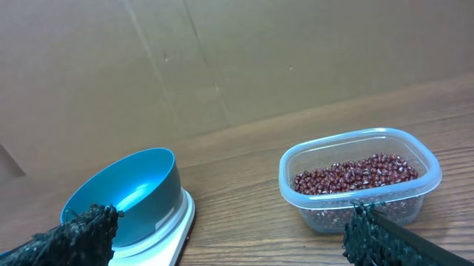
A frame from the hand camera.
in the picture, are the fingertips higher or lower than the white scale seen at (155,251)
Higher

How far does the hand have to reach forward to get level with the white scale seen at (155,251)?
About 14.7 centimetres

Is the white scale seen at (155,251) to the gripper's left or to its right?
Left

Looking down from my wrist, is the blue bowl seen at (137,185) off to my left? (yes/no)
Yes

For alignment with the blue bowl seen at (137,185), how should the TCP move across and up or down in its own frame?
17.3 centimetres left, 18.8 centimetres down

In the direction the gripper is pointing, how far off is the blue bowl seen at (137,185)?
About 27.0 centimetres

